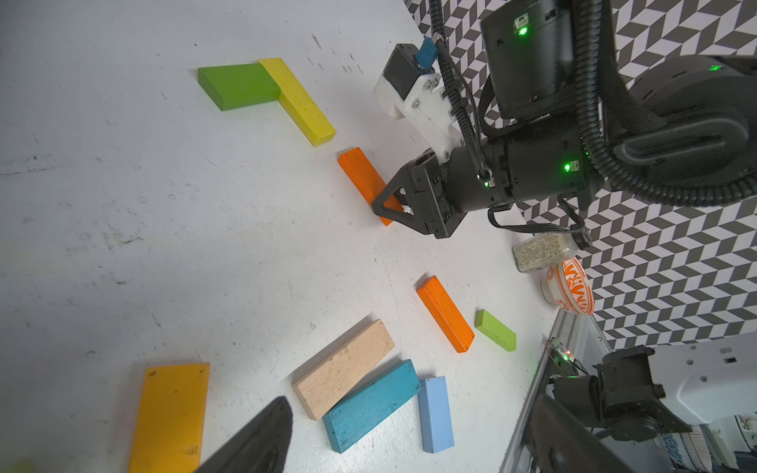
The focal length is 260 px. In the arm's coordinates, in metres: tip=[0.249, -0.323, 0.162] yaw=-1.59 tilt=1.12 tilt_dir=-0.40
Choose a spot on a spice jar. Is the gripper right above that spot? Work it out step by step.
Spice jar: at (540, 252)
Spot straight below the gripper: (282, 406)
Gap right in the image ≈ 0.361 m
Gap up in the image ≈ 0.214 m
Image right, in the arm's axes = (cos(yaw), sin(yaw)) = (cos(-1.59), sin(-1.59)) = (-0.019, -1.000)
Image up, in the arm's axes = (-sin(yaw), cos(yaw)) = (1.000, -0.019)
Move = gap right × image right + gap up × image up = 0.361 × (-0.019, -1.000) + 0.214 × (1.000, -0.019) = (0.207, -0.365) m
New position = tip + move = (0.249, -0.323) + (0.207, -0.365) = (0.456, -0.688) m
Distance to move = √(0.207² + (-0.365)²) = 0.420 m
Lined up (within 0.02 m)? 0.420 ≥ 0.02, so no
